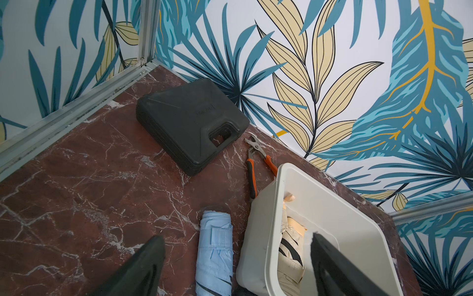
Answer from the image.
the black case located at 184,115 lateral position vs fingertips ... Left: 12 cm
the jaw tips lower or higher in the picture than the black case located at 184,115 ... Lower
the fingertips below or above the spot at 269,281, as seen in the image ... Above
